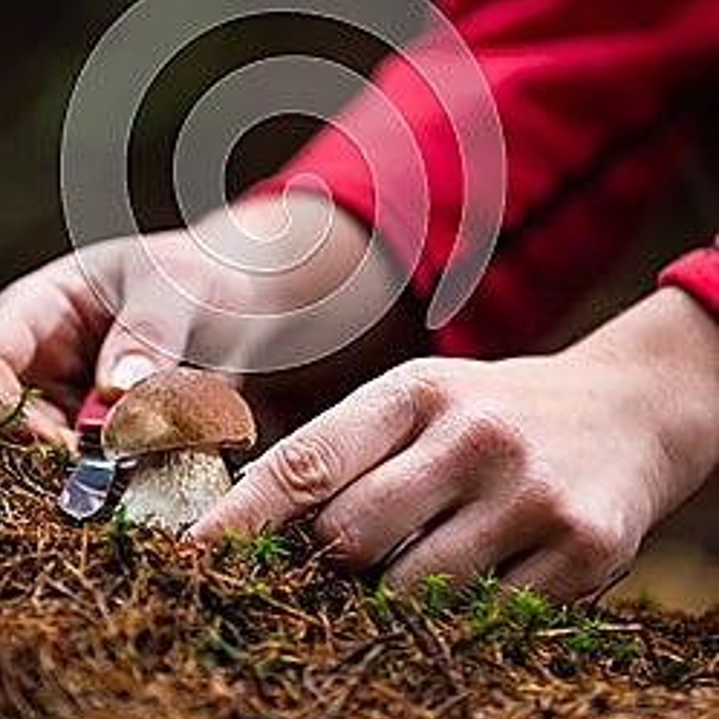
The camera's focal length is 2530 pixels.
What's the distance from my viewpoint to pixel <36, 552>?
0.749 m
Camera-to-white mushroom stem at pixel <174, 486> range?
0.798 m
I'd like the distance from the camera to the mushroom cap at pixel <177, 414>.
0.798 m
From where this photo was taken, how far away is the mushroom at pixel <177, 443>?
0.794 m
